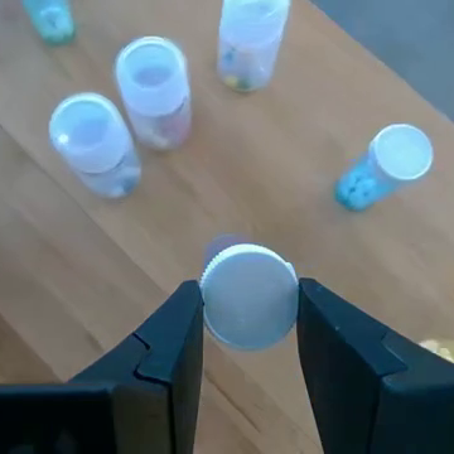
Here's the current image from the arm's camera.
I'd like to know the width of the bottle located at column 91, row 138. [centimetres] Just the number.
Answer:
3.0
